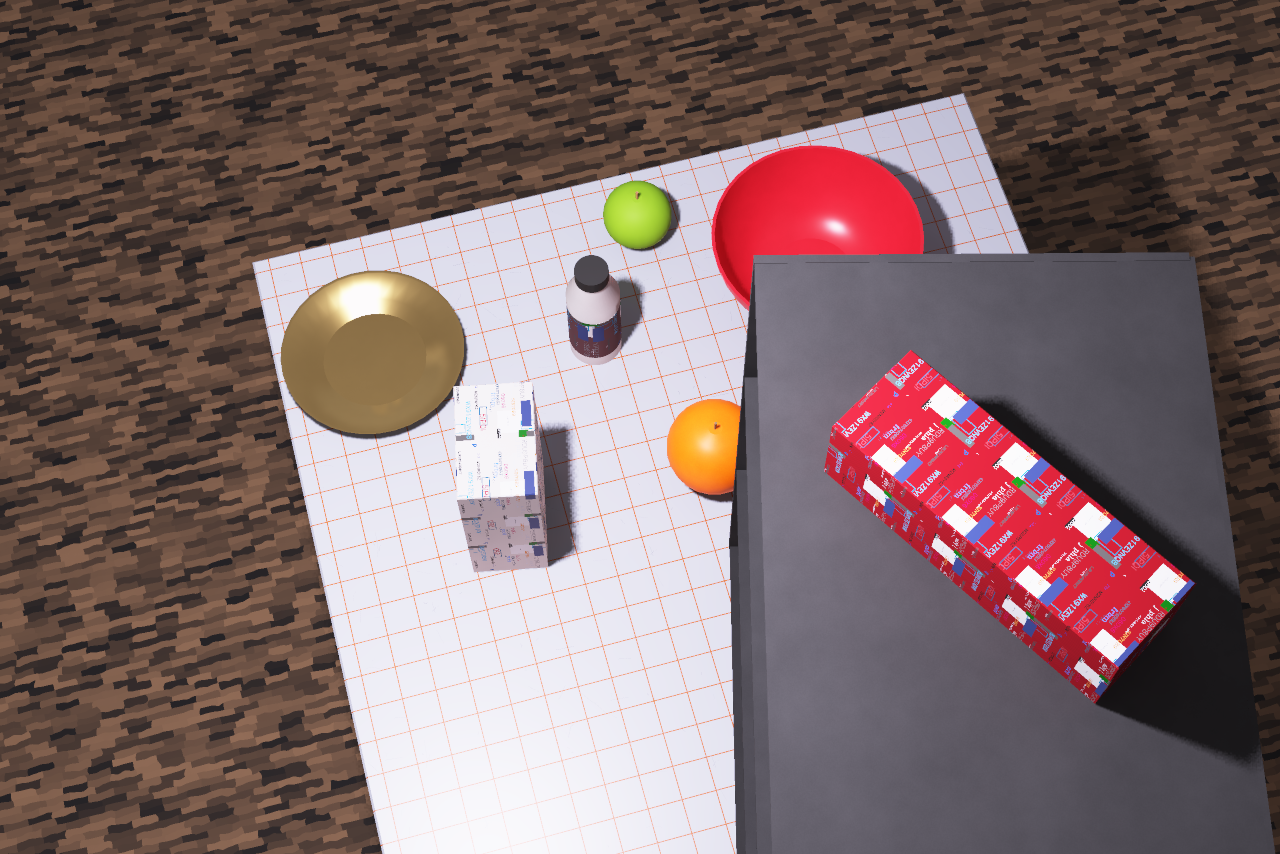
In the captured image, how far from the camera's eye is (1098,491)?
122.8cm

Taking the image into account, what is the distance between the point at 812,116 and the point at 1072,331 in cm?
145.8

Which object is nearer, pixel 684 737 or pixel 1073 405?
pixel 1073 405

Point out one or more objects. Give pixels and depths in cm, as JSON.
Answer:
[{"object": "bottle", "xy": [593, 312], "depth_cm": 174.6}, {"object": "box", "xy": [1005, 525], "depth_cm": 114.8}]

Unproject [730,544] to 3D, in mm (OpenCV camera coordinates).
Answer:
(79, 102, 1748)

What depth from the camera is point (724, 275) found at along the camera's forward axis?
178.6 cm

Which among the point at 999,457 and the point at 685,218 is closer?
the point at 999,457

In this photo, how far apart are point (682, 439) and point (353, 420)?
301mm

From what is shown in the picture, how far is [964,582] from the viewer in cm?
119.1

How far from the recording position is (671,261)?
6.164 ft

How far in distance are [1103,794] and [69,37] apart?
2054mm

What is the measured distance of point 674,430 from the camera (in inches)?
68.47

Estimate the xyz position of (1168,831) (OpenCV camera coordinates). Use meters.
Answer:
(0.300, 0.230, 1.140)

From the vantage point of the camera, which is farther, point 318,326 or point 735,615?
point 318,326

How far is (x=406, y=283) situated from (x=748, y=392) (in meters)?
0.512

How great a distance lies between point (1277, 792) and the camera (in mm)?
2298

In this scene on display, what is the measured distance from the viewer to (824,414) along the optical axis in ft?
4.107

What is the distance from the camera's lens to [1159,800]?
1148mm
